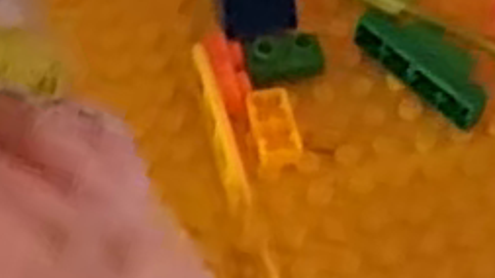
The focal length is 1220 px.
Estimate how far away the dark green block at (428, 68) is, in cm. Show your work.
Edge pixels: (364, 12), (485, 108)
True size ~ 6.4 cm
Apparent size = sqrt((485 - 364)**2 + (108 - 12)**2) = 154 px
Depth = focal length * true size / apparent size = 1220 * 6.4 / 154 = 50.7 cm
